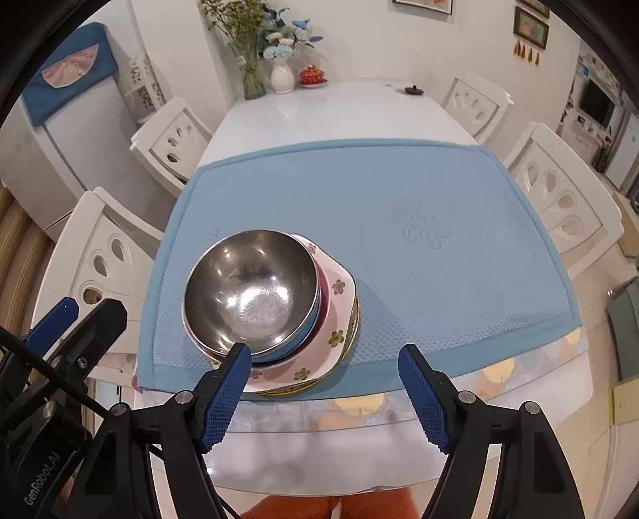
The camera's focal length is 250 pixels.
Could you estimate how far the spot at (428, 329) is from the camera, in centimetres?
28.3 centimetres
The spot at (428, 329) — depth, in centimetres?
28.3 centimetres
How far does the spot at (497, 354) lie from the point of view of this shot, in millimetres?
255 millimetres
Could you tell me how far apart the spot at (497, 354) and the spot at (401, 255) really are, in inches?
7.8 inches
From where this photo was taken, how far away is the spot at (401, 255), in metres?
0.339 metres
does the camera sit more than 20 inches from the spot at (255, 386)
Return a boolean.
false
